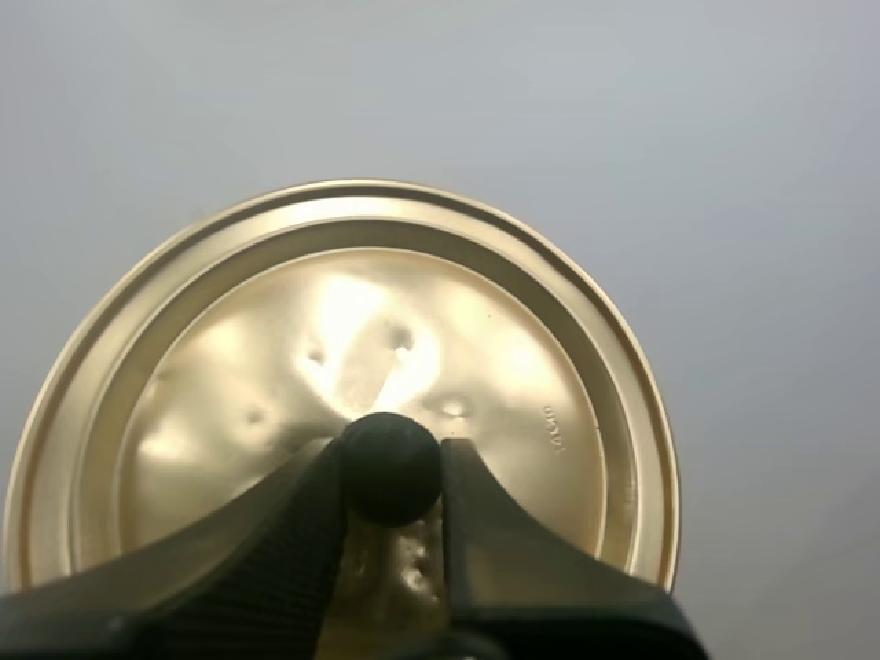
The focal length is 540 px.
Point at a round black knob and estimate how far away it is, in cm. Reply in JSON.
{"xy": [389, 453], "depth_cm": 12.2}
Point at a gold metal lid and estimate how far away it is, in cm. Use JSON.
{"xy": [332, 303], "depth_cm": 14.9}
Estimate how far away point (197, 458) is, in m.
0.139
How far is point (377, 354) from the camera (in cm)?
14.7
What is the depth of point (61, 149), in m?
0.340
